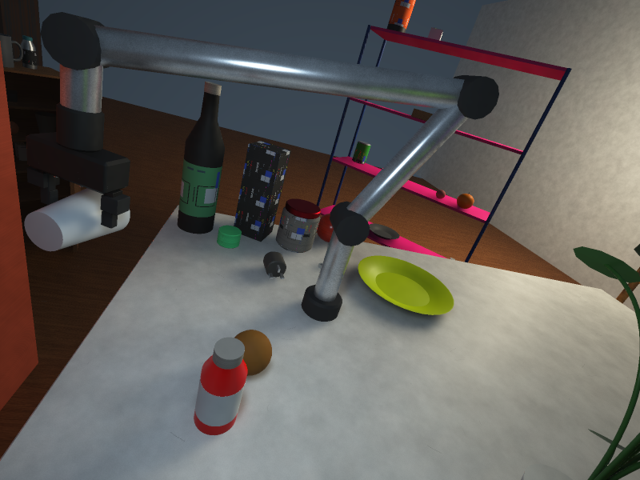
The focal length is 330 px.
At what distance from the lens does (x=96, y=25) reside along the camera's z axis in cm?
36.9

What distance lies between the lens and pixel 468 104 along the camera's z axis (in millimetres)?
440

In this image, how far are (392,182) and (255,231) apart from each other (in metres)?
0.379

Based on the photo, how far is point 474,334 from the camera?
2.197 ft

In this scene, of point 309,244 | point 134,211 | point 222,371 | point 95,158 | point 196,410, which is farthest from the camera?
point 134,211

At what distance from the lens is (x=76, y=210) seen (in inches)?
16.95

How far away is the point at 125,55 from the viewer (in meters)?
0.368

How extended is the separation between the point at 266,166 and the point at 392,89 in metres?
0.342

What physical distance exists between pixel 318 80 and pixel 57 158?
0.331 metres

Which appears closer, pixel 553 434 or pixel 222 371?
pixel 222 371

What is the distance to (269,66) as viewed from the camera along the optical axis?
1.290ft

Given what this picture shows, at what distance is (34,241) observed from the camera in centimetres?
42.0

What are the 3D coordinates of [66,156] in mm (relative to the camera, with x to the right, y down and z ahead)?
(-307, -101, 403)

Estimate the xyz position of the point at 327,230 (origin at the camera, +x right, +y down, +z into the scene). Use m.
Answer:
(0.019, -0.025, 0.824)

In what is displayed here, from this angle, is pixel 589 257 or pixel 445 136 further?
pixel 445 136

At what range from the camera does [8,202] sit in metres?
0.747
